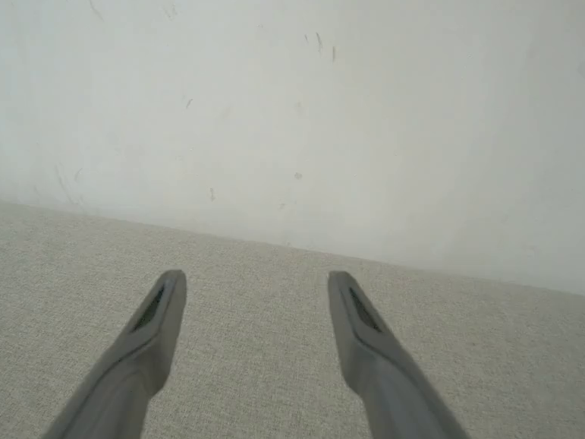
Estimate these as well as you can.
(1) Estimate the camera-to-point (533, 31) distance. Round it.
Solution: 15 inches
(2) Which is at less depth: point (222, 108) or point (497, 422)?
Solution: point (497, 422)
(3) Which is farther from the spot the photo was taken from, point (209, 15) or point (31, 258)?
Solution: point (209, 15)
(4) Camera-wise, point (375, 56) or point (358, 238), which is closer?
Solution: point (375, 56)
